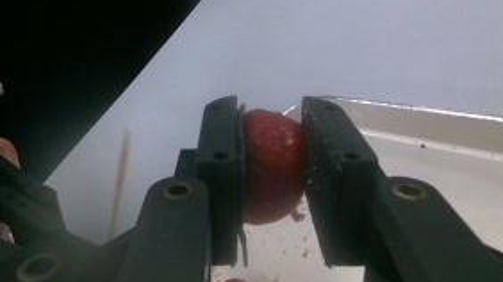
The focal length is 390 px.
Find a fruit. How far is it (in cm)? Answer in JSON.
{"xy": [273, 132], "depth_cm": 9.7}
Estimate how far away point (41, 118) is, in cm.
102.2
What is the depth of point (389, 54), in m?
0.25
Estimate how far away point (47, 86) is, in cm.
100.9
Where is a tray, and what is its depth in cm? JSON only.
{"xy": [478, 154], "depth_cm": 17.3}
